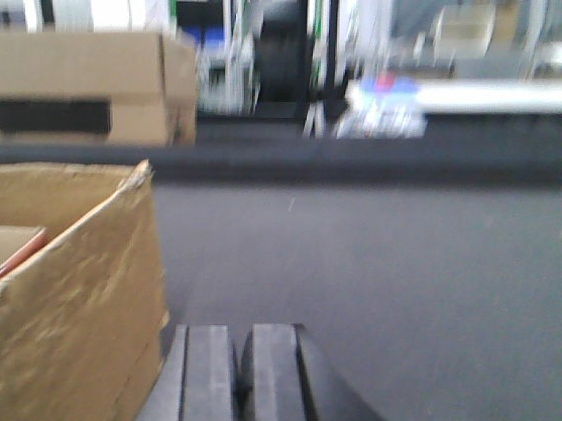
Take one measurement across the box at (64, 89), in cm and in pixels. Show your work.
True span ≈ 22.3 cm
Endpoints: (64, 32), (64, 140)
Apparent span = 140 − 32 = 108 px
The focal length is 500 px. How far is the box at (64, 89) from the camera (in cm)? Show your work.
Depth = focal length × true span / apparent span = 500 × 22.3 / 108 = 103.2 cm
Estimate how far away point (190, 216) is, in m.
0.862
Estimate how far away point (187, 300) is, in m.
0.594
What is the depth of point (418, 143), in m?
0.999
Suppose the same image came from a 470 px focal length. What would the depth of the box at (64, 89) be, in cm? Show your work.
Depth = focal length × true span / apparent span = 470 × 22.3 / 108 = 97.0 cm
